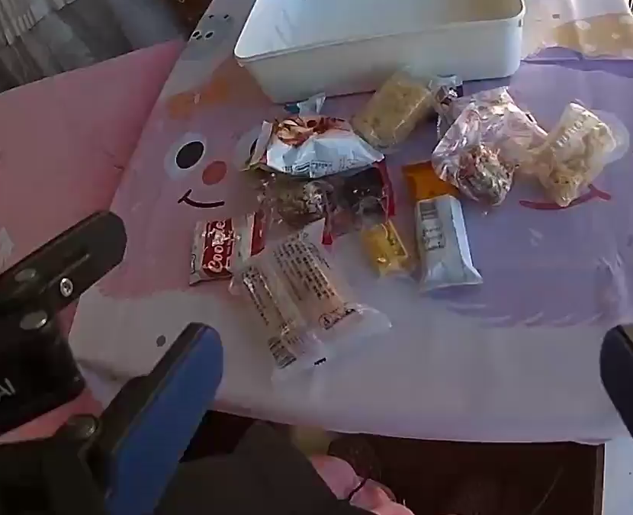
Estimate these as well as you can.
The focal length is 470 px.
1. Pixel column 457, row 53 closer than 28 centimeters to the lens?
No
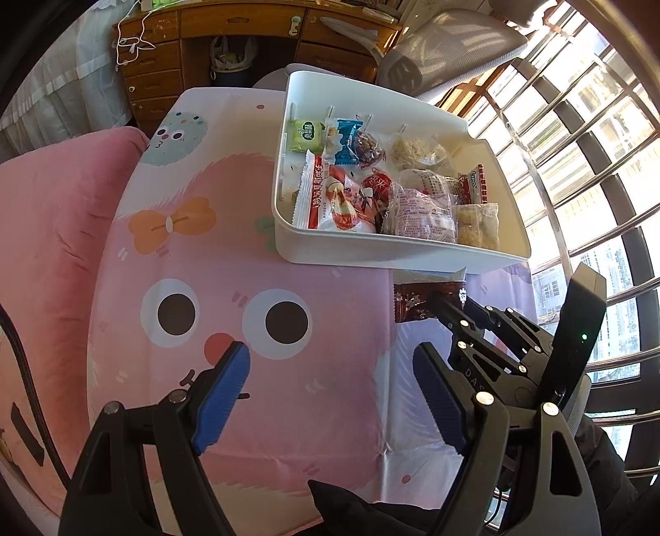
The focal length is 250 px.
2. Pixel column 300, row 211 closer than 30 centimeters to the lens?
Yes
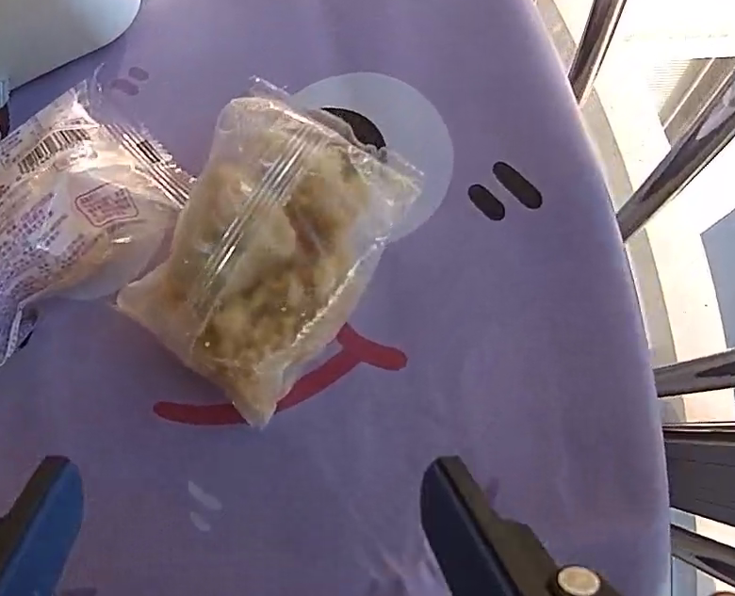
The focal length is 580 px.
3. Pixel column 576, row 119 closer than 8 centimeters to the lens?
No
